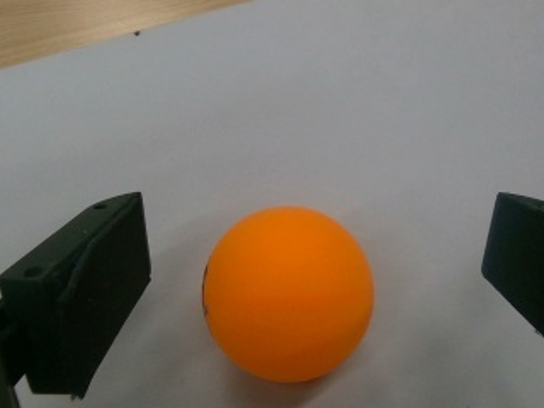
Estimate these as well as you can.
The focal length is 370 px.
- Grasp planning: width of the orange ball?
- Approximately 3.9 centimetres.
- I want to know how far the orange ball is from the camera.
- Approximately 7.6 centimetres.
